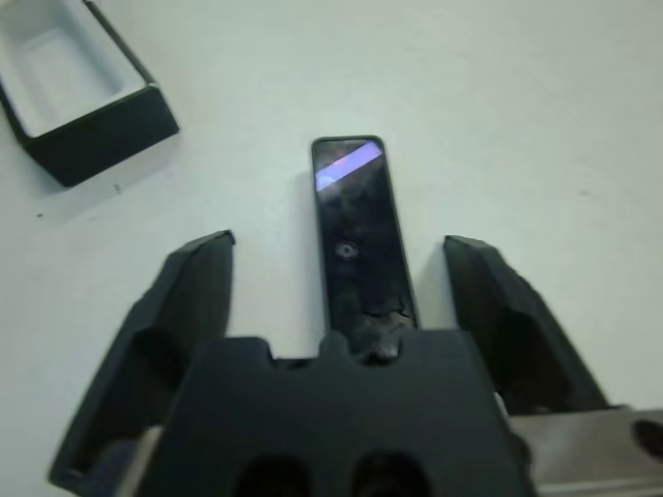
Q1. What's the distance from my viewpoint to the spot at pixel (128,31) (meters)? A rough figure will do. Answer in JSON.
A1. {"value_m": 0.13}

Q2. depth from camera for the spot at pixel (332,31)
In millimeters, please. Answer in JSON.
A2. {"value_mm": 131}

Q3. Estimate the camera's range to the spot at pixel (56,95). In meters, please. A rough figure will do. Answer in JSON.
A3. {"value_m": 0.11}

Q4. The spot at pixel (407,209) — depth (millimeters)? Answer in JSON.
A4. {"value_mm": 102}

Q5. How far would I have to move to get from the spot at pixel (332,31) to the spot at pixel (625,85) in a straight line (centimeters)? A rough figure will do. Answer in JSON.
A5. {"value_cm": 13}

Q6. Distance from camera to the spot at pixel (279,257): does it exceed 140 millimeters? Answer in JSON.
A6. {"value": false}

